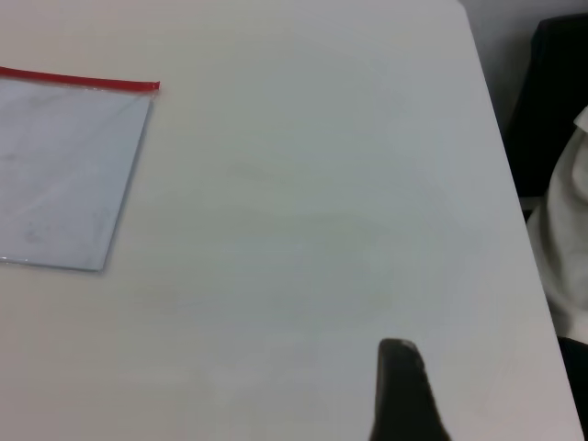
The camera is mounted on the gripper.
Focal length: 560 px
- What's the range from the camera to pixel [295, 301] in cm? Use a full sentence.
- The estimated depth of pixel [295, 301] from the camera is 50.9cm.
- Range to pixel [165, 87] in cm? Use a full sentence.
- The photo places pixel [165, 87] at a depth of 63.4cm.
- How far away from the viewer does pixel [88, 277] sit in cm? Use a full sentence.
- From the lens, pixel [88, 277] is about 50.6cm away.
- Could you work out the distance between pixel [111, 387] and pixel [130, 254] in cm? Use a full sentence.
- A string stretched from pixel [111, 387] to pixel [130, 254] would measure 12.3cm.
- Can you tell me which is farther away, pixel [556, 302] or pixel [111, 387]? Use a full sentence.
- Ranking pixel [556, 302] and pixel [111, 387] by depth, the farther comes out as pixel [556, 302].
